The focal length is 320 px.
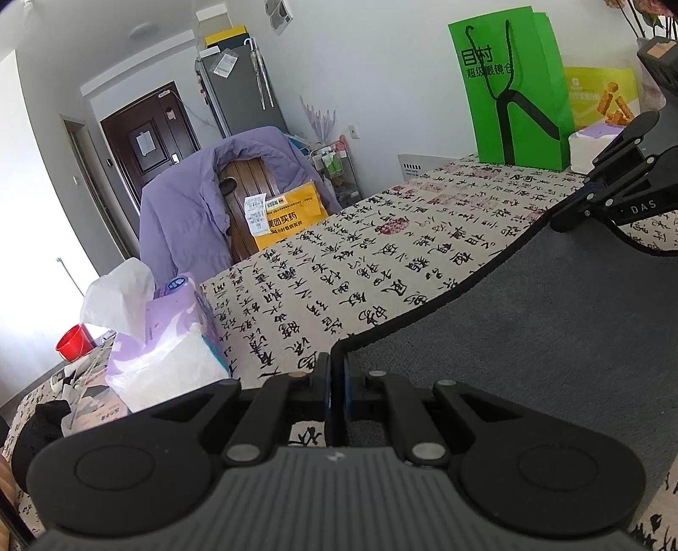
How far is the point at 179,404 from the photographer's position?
0.074m

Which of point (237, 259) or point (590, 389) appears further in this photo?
point (237, 259)

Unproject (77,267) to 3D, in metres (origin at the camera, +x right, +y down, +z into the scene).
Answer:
(-2.074, -0.120, 1.897)

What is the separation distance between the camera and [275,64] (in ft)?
7.072

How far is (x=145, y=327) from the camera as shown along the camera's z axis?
9.16 inches

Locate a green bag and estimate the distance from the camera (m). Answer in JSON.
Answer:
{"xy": [517, 93], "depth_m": 0.380}

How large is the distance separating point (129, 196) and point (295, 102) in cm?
296.2

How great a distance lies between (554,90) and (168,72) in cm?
475.1

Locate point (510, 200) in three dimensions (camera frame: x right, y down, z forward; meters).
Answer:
(0.228, -0.107, 0.362)

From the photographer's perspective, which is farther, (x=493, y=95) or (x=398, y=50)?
(x=398, y=50)

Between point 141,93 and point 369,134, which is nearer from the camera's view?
point 369,134

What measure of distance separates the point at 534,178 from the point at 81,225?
2.928 metres

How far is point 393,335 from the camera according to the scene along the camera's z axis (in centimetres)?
19.1

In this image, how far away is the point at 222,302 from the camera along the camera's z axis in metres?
0.383

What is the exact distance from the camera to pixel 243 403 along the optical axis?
86mm

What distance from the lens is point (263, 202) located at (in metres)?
0.657

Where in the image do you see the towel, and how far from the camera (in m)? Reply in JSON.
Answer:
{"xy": [551, 322], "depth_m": 0.178}

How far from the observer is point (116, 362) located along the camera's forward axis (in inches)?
8.27

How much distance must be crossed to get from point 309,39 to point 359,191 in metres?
1.086
